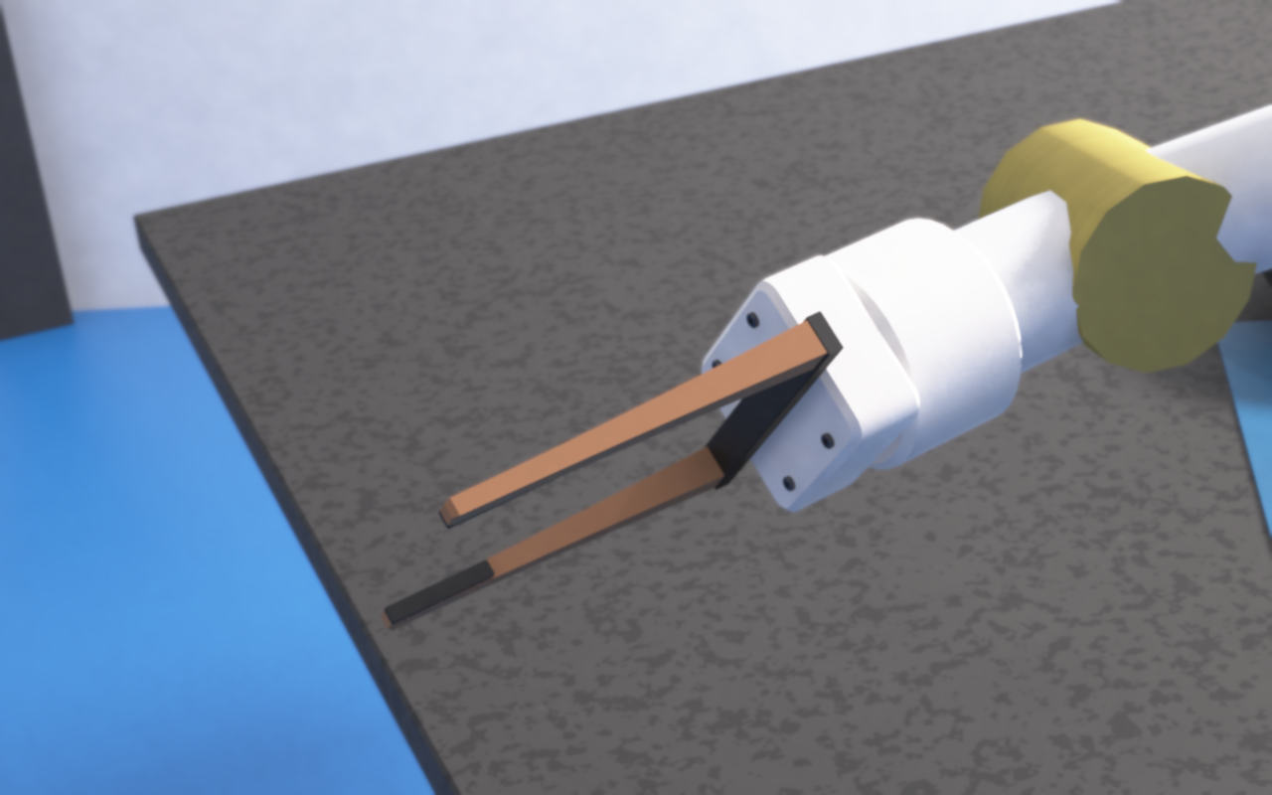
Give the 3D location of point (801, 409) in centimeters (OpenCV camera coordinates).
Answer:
(5.0, 0.4, 67.6)

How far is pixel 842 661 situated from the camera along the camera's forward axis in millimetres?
920

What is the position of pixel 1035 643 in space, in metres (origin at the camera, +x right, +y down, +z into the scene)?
(0.163, 0.100, 0.915)

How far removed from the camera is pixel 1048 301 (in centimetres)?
70.8

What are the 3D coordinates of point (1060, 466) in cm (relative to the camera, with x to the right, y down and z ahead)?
(20.0, 3.2, 105.8)

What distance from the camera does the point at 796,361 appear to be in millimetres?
636

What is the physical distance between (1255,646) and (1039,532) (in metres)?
0.132

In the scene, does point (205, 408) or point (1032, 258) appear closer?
point (1032, 258)

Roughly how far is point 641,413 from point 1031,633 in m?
0.357

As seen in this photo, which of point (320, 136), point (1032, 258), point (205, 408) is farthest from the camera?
point (320, 136)

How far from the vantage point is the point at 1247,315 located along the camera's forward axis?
3.919 feet

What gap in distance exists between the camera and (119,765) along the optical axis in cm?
260.9

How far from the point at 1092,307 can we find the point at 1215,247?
4.5 cm

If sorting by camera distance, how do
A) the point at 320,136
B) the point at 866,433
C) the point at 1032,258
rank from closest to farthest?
the point at 866,433
the point at 1032,258
the point at 320,136

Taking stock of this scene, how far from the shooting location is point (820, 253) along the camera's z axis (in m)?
1.350

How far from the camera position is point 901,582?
0.973 meters

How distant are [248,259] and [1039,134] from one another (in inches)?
31.28

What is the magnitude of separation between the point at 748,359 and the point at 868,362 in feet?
0.159

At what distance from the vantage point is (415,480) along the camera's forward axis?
1.124 metres

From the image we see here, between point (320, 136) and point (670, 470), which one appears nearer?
point (670, 470)

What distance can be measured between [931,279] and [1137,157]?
96 millimetres

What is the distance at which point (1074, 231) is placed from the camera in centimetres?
71.4
